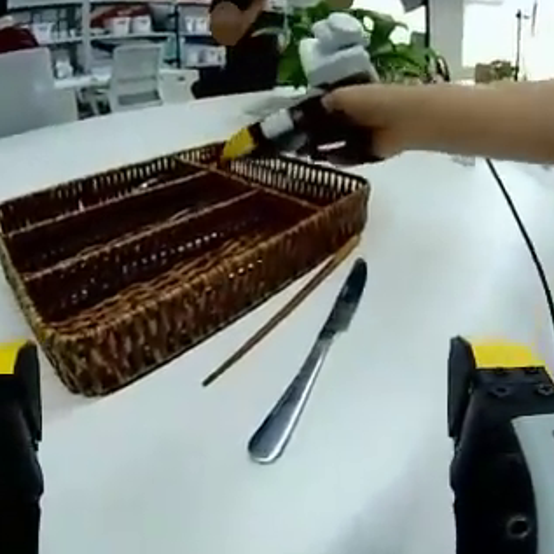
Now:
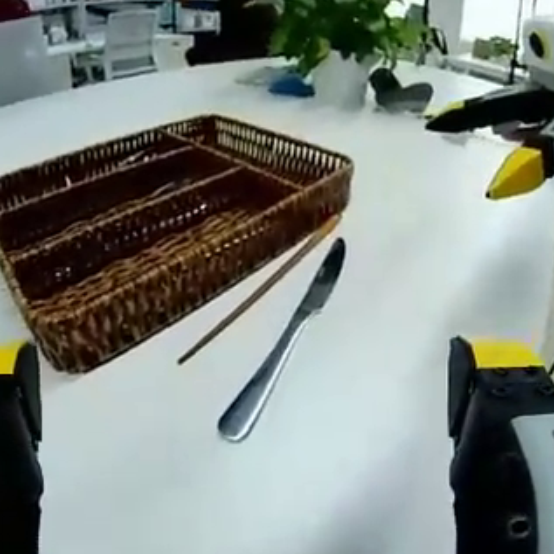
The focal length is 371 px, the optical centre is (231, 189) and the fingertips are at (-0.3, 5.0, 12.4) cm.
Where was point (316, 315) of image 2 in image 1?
[342, 335]
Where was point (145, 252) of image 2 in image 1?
[164, 275]
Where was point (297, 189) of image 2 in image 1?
[316, 210]
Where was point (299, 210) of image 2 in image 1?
[320, 230]
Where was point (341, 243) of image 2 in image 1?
[362, 264]
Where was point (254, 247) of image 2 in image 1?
[276, 268]
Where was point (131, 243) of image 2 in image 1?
[149, 266]
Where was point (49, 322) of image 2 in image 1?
[67, 341]
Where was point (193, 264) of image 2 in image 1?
[216, 284]
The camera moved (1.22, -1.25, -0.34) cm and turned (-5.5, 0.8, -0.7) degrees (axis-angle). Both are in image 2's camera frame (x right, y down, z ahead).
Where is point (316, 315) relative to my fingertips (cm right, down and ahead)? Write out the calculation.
In image 1: (342, 335)
Lens distortion: too large to triangulate
Depth ≈ 25.8 cm
Right of the camera ≈ 6.3 cm
Down from the camera ≈ 9.3 cm
From the fingertips = (right, down, depth) - fingertips = (6.3, 9.3, 25.8) - (-0.3, 5.0, 12.4) = (6.6, 4.3, 13.4) cm
Between the fingers? no
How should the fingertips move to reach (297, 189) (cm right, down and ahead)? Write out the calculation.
In image 1: (316, 210)
Lens distortion: small
Corrected for the turn = (316, 210) rotated by (5.5, -0.8, 0.7) degrees = (310, 175)
Parallax in y = 175 - 189 = -14 px
Pixels from centre = 175 - 189 = -14 px
Depth = (focal length * move down - pixels from centre * move ahead) / parallax = (371 * (-1.25) - (-14) * (-0.34)) / (-14) = (-463.75 - 4.76) / (-14) = -468.51 / (-14) = 33.5 cm
Right of the camera = (x - centre x) * depth / focal length = (297 - 231) * 33.5 / 371 = 6.0 cm
Down from the camera = (y - centre y) * depth / focal length = (189 - 189) * 33.5 / 371 = 0.0 cm
From the fingertips = (right, down, depth) - fingertips = (6.0, 0.0, 33.5) - (-0.3, 5.0, 12.4) = (6.3, -5.0, 21.1) cm
Between the fingers? no
